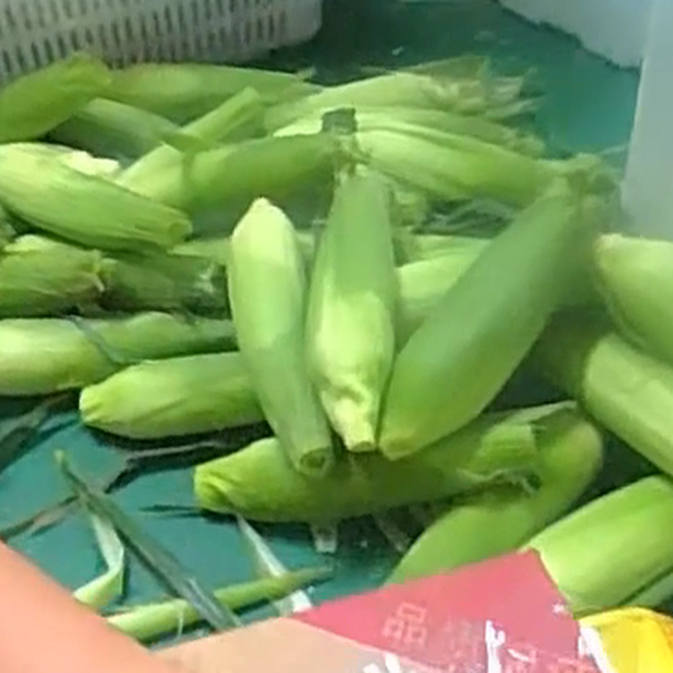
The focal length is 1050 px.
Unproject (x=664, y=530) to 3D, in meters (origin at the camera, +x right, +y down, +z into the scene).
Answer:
(0.193, 0.115, 0.638)

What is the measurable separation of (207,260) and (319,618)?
0.404 m

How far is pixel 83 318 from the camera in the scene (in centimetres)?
77.2

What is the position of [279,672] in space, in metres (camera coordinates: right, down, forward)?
(-0.023, 0.132, 0.412)

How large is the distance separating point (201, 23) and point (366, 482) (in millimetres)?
643

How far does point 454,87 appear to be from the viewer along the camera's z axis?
103.3cm

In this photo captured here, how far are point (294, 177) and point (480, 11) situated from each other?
0.527 metres

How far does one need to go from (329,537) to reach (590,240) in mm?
252

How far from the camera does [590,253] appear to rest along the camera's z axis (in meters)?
0.659

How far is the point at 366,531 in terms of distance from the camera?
2.244 ft

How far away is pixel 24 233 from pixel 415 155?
0.326m

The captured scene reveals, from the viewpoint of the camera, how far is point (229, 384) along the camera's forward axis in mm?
723

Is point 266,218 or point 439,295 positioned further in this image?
point 266,218

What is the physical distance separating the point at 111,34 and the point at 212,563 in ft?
1.855

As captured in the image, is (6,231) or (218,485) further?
(6,231)

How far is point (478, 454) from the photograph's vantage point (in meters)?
0.626

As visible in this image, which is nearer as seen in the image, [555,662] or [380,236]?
[555,662]

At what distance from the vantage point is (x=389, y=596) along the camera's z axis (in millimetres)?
435

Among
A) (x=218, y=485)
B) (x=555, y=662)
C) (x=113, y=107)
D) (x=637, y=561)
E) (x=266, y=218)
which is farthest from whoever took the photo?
(x=113, y=107)

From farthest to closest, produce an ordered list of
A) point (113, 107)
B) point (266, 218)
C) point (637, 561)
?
point (113, 107) → point (266, 218) → point (637, 561)

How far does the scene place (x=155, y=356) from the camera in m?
0.760

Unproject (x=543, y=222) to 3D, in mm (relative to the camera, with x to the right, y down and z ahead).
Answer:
(125, -70, 656)

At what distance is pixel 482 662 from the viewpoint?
1.353 ft
